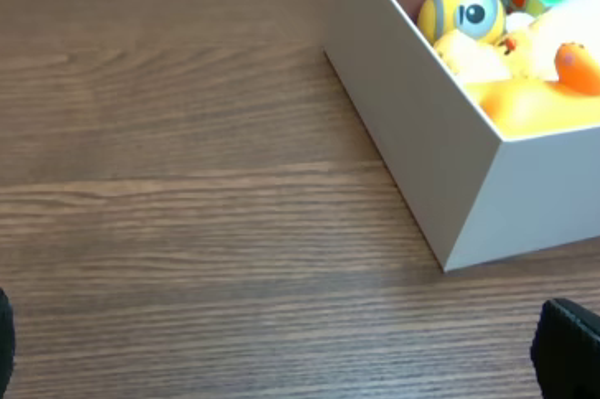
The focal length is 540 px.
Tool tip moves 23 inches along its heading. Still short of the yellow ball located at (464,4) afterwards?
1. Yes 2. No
2
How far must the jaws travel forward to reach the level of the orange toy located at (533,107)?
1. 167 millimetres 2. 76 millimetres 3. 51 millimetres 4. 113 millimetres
1
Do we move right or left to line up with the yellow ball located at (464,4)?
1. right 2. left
1
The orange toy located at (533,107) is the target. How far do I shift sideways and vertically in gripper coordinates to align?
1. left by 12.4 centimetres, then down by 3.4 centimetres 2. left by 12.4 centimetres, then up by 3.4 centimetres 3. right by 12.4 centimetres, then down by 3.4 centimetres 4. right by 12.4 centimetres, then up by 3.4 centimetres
3
